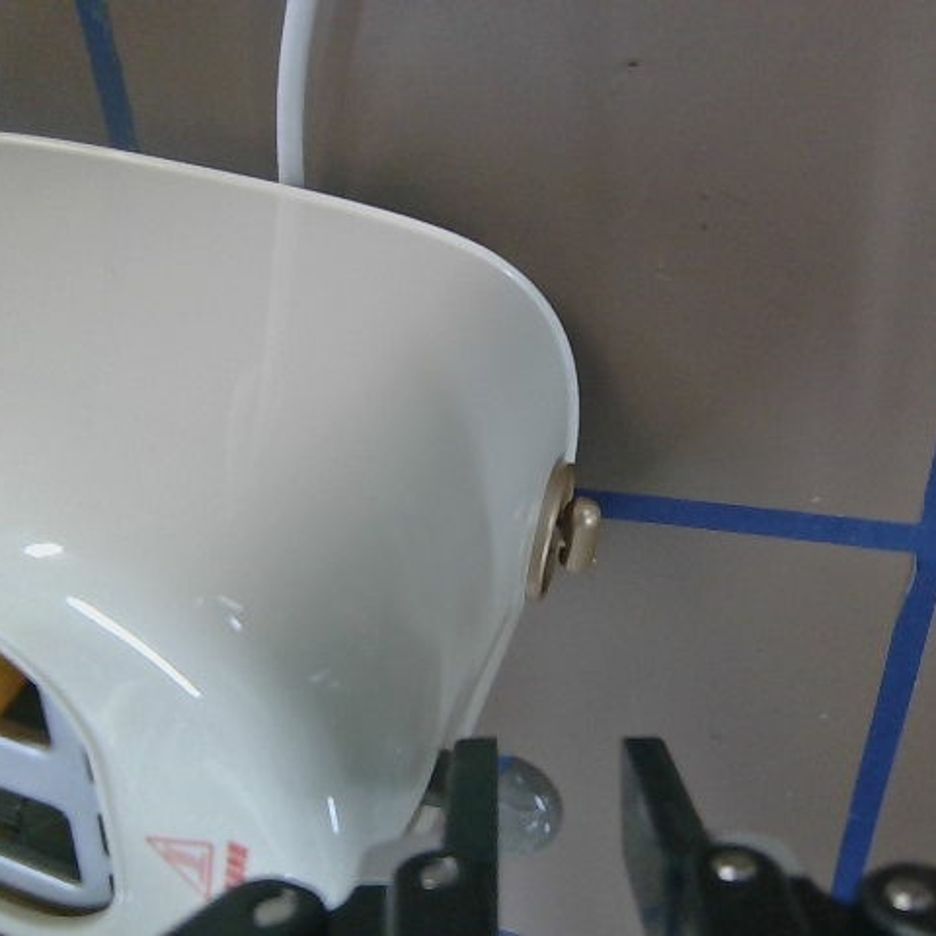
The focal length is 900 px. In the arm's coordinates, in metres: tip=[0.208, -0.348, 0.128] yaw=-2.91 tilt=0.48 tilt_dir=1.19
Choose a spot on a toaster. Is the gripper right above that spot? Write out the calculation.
Toaster: pixel (221, 439)
Spot straight below the gripper: (657, 461)
Gap right in the picture ~ -0.064 m
Gap up in the picture ~ 0.059 m
Picture right, in the arm's axes = (cos(yaw), sin(yaw)) = (cos(-2.91), sin(-2.91)) = (-0.973, -0.230)
Picture up, in the arm's axes = (-sin(yaw), cos(yaw)) = (0.230, -0.973)
Move = gap right * picture right + gap up * picture up = -0.064 * (-0.973, -0.230) + 0.059 * (0.230, -0.973) = (0.076, -0.043) m
New position = tip + move = (0.208, -0.348) + (0.076, -0.043) = (0.284, -0.391) m
Distance to move = sqrt(0.076**2 + (-0.043)**2) = 0.087 m
Lined up (within 0.02 m)? 0.087 >= 0.02, so no
